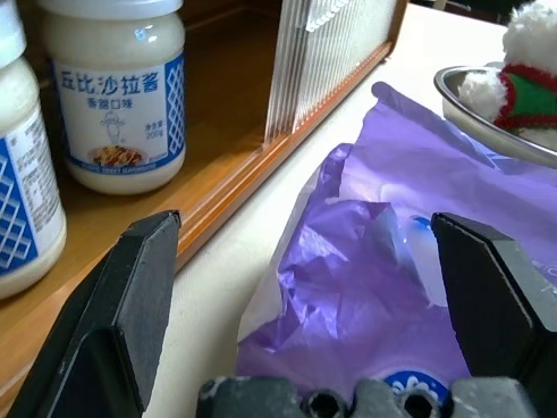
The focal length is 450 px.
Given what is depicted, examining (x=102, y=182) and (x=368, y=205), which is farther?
(x=102, y=182)

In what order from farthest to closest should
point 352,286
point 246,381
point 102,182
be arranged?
point 102,182 → point 352,286 → point 246,381

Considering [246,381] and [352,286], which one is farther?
[352,286]

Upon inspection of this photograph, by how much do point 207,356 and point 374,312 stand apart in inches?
2.92

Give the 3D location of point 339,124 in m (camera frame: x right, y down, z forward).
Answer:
(0.045, -0.062, 0.322)

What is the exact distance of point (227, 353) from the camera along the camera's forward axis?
0.552ft

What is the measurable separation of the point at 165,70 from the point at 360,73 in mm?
237

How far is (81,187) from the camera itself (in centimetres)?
20.6

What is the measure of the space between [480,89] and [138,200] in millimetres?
228

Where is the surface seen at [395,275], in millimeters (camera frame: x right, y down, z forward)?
(33, 19, 126)

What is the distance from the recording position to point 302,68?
0.243 metres

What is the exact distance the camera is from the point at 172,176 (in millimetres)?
217

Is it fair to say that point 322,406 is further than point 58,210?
No

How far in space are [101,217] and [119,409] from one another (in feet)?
0.430

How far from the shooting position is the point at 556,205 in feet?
0.475

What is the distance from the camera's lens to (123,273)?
78mm

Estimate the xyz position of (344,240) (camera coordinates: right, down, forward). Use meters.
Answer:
(0.020, 0.009, 0.135)

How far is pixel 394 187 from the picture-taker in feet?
0.518

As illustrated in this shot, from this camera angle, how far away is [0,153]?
0.425ft

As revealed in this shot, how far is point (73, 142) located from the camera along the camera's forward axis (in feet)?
0.618

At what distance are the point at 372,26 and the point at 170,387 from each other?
0.336m

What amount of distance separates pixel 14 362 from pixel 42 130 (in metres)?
0.075

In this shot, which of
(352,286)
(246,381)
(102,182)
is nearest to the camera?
(246,381)
